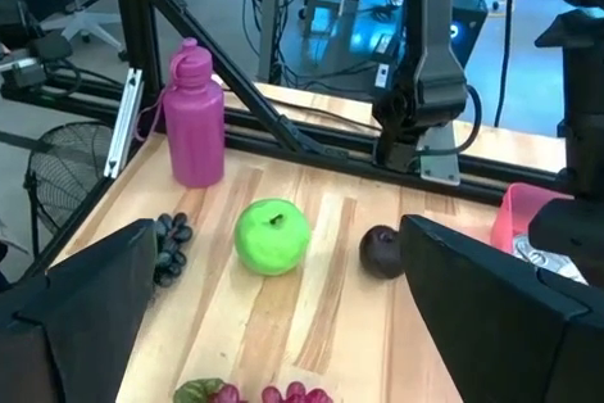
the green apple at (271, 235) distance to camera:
424 millimetres
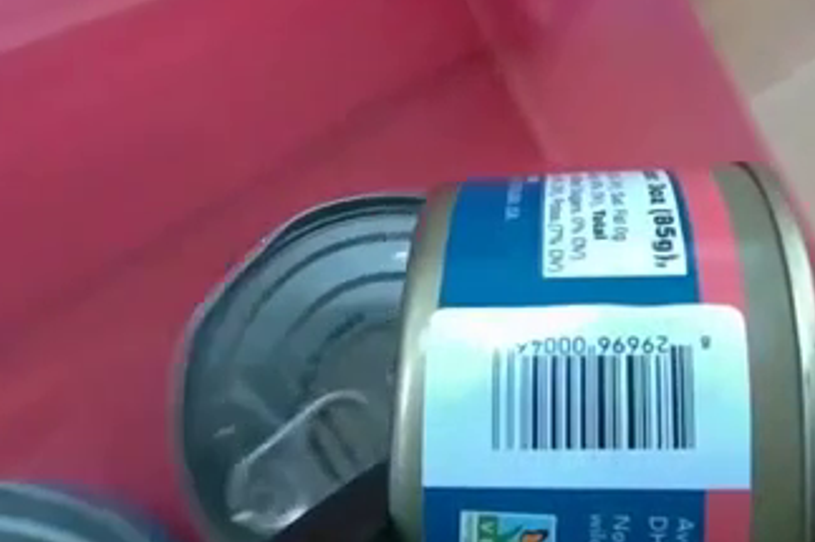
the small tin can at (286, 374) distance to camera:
155 millimetres
